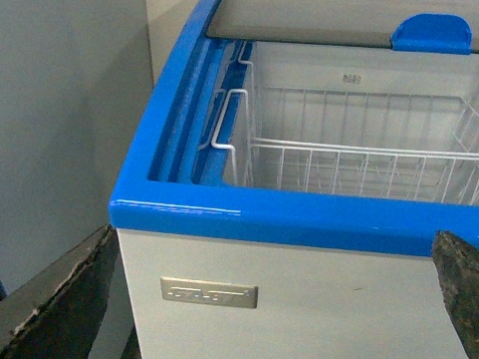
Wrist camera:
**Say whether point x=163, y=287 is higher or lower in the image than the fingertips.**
lower

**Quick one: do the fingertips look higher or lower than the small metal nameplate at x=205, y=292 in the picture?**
higher

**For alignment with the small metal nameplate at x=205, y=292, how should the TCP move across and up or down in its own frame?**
left: 3.3 centimeters; down: 15.7 centimeters

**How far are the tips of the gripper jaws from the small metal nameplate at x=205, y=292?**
~20.2 centimeters

